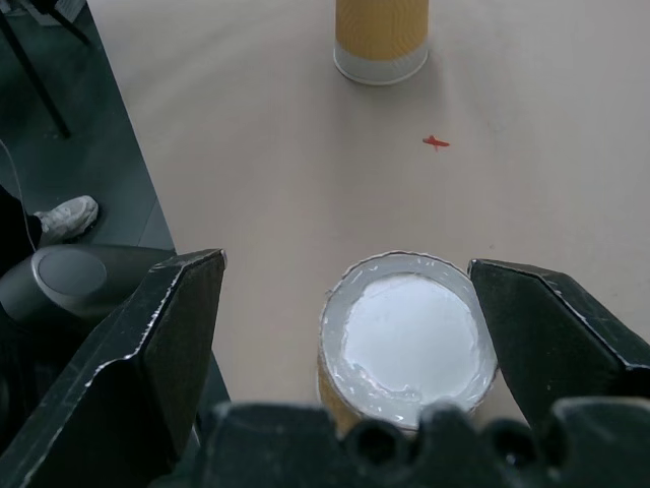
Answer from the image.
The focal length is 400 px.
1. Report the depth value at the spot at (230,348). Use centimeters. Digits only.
20.7
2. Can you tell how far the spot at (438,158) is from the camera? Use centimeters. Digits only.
25.4
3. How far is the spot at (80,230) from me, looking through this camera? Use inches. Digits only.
45.6
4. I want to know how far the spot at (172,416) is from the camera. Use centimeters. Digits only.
6.5
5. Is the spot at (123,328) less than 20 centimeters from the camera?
Yes.
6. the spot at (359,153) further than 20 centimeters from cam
Yes.
